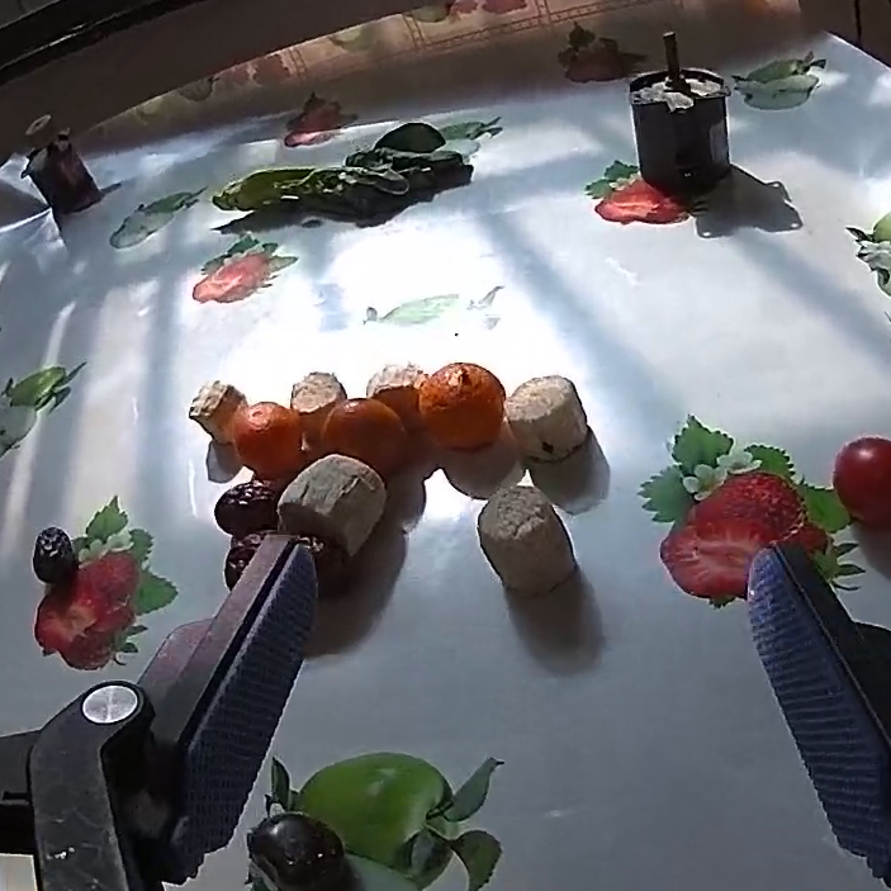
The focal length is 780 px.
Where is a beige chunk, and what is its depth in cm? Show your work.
Location: (524, 540)
Edges: (501, 492), (549, 590)
Apparent size = sqrt((549 - 501)^2 + (590 - 492)^2) = 109 px
Physical size ≈ 3.6 cm
Distance from the camera = focal length * physical size / apparent size = 780 * 3.6 / 109 = 25.8 cm
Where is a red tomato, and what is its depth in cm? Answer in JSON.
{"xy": [875, 477], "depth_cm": 23.2}
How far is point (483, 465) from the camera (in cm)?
30.5
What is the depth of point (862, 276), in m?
0.355
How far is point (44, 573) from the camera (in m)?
0.280
